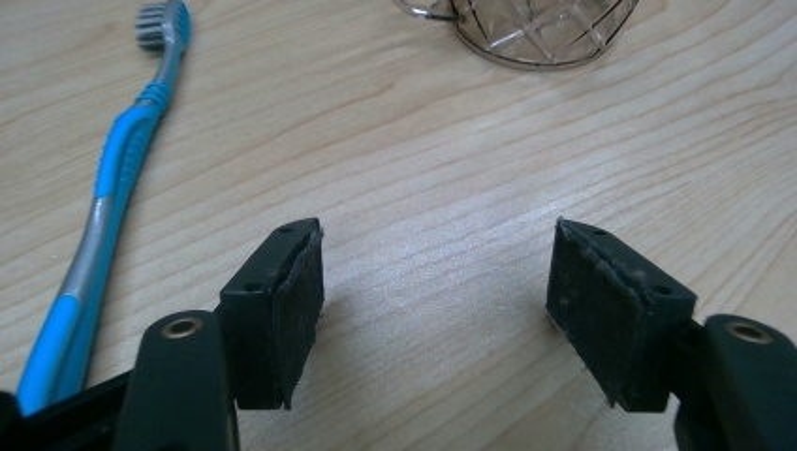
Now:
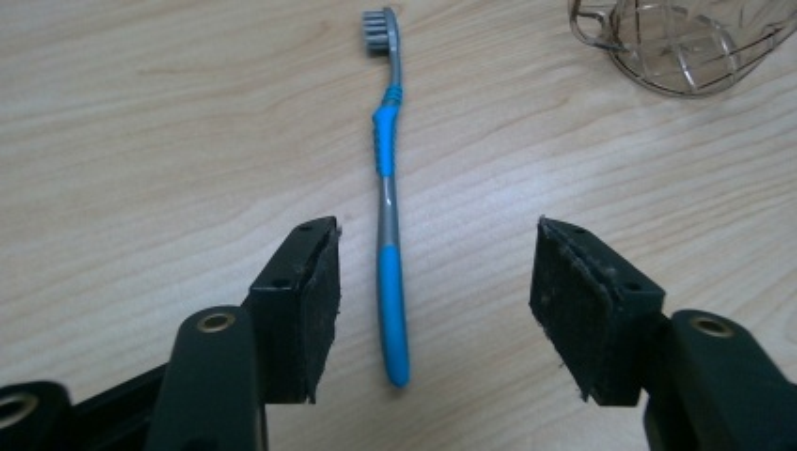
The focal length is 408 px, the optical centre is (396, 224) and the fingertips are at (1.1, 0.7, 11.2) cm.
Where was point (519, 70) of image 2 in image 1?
[338, 56]
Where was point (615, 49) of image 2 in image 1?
[455, 20]
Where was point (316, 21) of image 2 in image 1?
[100, 24]
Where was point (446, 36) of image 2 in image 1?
[255, 27]
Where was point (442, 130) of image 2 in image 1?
[224, 133]
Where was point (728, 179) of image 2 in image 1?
[601, 164]
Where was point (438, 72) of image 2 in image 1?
[234, 67]
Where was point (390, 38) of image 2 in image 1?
[164, 30]
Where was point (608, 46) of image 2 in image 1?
[448, 16]
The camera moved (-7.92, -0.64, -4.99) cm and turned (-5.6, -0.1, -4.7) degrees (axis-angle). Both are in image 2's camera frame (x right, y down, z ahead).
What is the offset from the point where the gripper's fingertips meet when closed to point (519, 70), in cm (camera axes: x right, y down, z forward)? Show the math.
In image 1: (338, 56)
Lens distortion: small
Corrected for the turn = (338, 56) rotated by (5.6, 0.1, 4.7) degrees = (352, 3)
Disparity in x = 352 - 519 = -167 px
Pixels from centre = 352 - 396 = -44 px
Depth = (focal length * move right - pixels from centre * move ahead) / disparity = (408 * (-7.92) - (-44) * (-4.99)) / (-167) = (-3231.36 - 219.56) / (-167) = -3450.92 / (-167) = 20.7 cm
Right of the camera = (x - centre x) * depth / focal length = (519 - 396) * 20.7 / 408 = 6.2 cm
Down from the camera = (y - centre y) * depth / focal length = (70 - 224) * 20.7 / 408 = -7.8 cm
Offset = (right, down, depth) - fingertips = (6.2, -7.8, 20.7) - (1.1, 0.7, 11.2) = (5.1, -8.5, 9.5) cm
Between the fingers? no
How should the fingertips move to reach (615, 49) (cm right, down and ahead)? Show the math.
In image 1: (455, 20)
Lens distortion: small
Corrected for the turn = (455, 20) rotated by (5.6, 0.1, 4.7) degrees = (478, -27)
Disparity in x = 478 - 615 = -137 px
Pixels from centre = 478 - 396 = 82 px
Depth = (focal length * move right - pixels from centre * move ahead) / disparity = (408 * (-7.92) - 82 * (-4.99)) / (-137) = (-3231.36 - (-409.18)) / (-137) = -2822.18 / (-137) = 20.6 cm
Right of the camera ≈ 11.2 cm
Down from the camera ≈ -8.9 cm
Offset = (right, down, depth) - fingertips = (11.2, -8.9, 20.6) - (1.1, 0.7, 11.2) = (10.1, -9.6, 9.4) cm
Between the fingers? no
